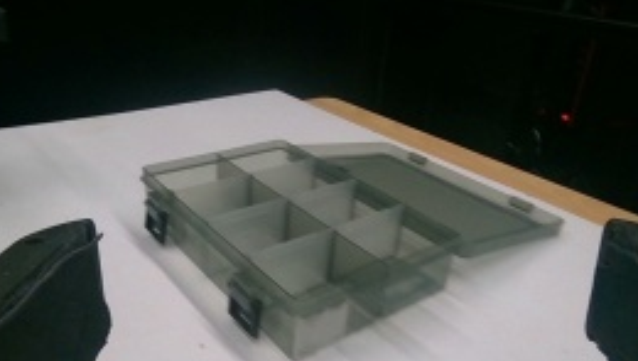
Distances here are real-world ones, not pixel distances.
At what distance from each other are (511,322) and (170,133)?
400 mm

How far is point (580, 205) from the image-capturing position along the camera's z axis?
1.699 ft

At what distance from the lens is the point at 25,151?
1.651 feet

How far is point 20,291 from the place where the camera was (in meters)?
0.065

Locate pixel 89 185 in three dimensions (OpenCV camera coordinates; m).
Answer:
(-0.198, 0.004, 0.451)

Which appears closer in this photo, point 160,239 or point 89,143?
point 160,239

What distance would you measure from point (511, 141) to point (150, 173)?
1.414m

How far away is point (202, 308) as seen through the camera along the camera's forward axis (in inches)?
12.38

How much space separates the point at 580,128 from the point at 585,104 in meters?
0.086

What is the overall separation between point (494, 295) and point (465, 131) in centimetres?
135.3

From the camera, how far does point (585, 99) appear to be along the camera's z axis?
1882 millimetres

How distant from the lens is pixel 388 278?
29.3 cm

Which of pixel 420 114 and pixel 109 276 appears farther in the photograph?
pixel 420 114

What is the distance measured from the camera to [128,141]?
0.548 m

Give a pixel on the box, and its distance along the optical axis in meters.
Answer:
(317, 244), 0.324 meters

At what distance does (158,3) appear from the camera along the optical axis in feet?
3.225

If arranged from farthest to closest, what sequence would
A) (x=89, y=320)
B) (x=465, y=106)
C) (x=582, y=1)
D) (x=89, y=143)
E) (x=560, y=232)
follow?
(x=582, y=1)
(x=465, y=106)
(x=89, y=143)
(x=560, y=232)
(x=89, y=320)

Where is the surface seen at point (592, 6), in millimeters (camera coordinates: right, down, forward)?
(871, -554, 1760)
